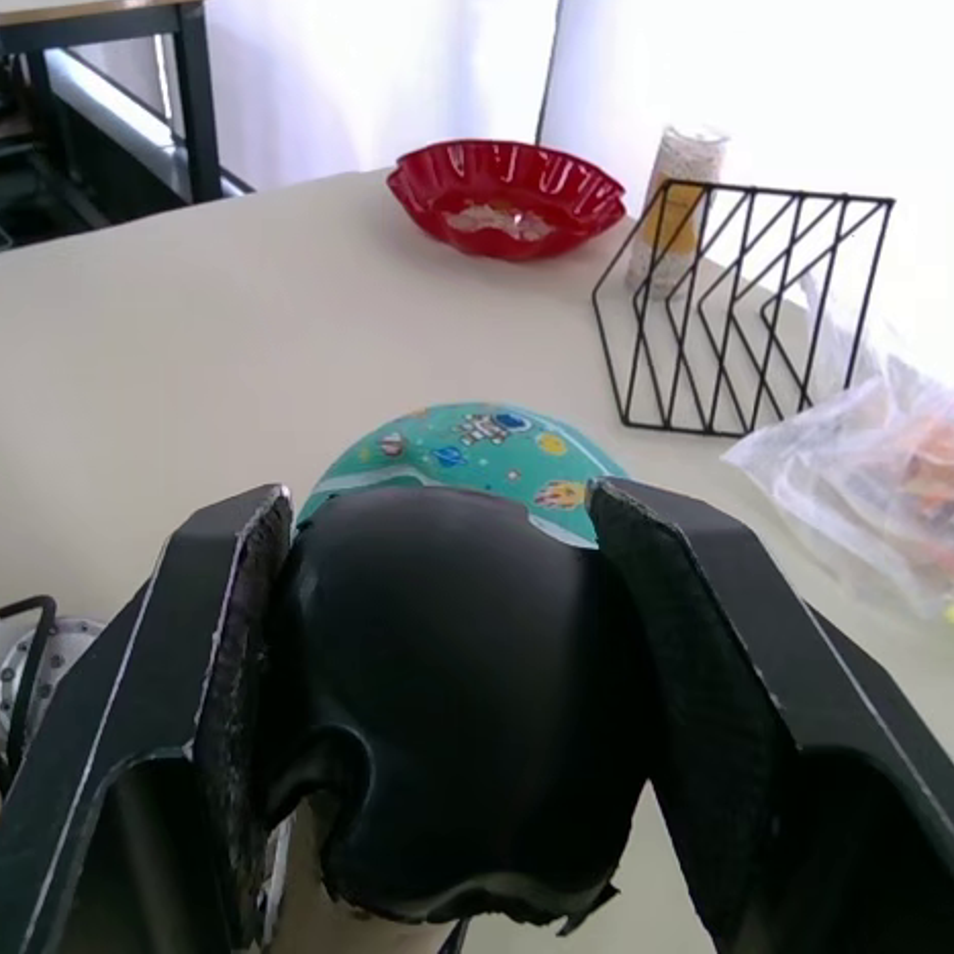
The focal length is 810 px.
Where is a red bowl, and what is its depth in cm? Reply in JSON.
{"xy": [505, 199], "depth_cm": 89.9}
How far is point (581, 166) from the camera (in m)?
0.873
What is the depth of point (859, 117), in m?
0.733
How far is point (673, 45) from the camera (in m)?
0.870
